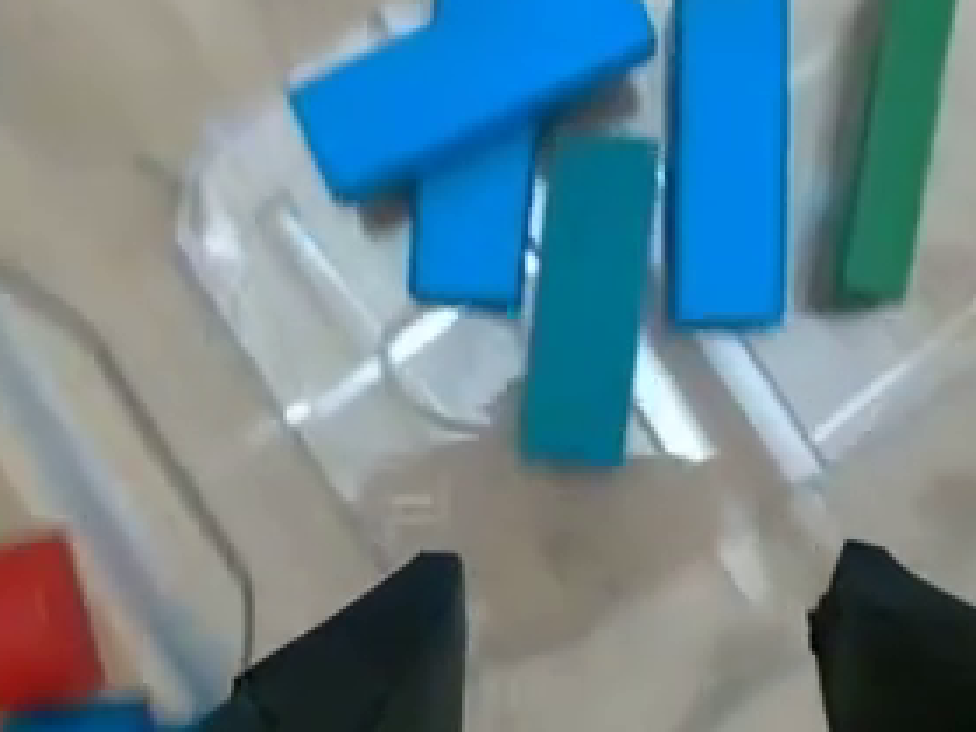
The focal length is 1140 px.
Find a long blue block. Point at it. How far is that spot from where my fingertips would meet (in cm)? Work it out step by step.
Where the fingertips would meet: pixel (651, 588), depth ≈ 10.9 cm
Long blue block: pixel (501, 61), depth ≈ 23.9 cm
Forward = object depth - fingertip depth = 23.9 - 10.9 = 13.0 cm
Right of the fingertips ≈ -1.9 cm
Down from the fingertips ≈ -8.9 cm
Distance = √(forward² + right² + down²) = √(13.0² + (-1.9)² + (-8.9)²) = 15.9 cm
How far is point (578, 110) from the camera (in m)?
0.265
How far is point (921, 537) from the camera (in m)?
0.266
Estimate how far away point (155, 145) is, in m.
0.269
